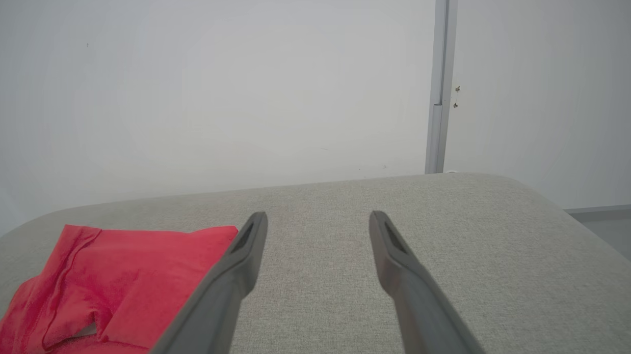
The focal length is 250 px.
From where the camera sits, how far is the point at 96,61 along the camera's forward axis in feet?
1.880

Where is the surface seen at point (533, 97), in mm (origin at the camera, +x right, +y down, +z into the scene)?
(569, -207, 646)

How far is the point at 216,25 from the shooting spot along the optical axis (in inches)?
21.01

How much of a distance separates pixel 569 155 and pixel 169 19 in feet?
3.603

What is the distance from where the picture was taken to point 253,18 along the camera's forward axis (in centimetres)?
52.7

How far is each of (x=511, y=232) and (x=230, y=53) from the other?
60.8 cm

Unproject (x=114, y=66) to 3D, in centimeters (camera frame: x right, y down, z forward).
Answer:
(-47.8, -26.4, 57.7)

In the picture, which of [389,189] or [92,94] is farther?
[92,94]

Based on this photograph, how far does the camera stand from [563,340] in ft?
0.609

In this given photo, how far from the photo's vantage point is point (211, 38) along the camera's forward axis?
21.53 inches

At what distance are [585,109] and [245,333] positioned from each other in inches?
37.23

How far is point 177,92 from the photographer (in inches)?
23.69

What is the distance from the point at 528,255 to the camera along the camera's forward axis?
268 mm

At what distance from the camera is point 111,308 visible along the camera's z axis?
0.750 feet

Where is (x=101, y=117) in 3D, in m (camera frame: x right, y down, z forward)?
(-0.558, -0.155, 0.634)

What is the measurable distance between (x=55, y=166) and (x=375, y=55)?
0.949 meters

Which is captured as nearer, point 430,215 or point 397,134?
point 430,215

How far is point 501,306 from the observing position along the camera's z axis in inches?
8.55

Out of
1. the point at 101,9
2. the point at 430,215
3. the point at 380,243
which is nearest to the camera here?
the point at 380,243

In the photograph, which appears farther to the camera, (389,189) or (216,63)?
(216,63)

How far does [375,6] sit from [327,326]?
57.9 centimetres

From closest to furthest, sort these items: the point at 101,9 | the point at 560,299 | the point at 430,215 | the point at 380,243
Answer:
the point at 380,243 < the point at 560,299 < the point at 430,215 < the point at 101,9

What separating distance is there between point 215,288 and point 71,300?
270mm
